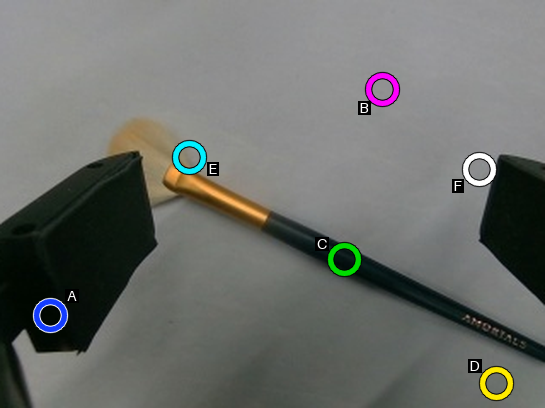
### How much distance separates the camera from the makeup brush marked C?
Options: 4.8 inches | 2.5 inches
4.8 inches

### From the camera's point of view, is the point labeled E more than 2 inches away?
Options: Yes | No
Yes

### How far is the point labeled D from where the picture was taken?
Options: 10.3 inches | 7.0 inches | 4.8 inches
4.8 inches

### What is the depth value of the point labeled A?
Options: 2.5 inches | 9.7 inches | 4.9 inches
2.5 inches

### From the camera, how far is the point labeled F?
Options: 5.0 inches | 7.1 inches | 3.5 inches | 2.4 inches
5.0 inches

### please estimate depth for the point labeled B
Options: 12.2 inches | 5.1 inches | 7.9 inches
5.1 inches

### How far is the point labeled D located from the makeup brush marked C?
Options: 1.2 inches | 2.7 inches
2.7 inches

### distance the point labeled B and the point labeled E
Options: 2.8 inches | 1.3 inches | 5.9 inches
2.8 inches

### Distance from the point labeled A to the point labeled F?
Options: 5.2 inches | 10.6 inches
5.2 inches

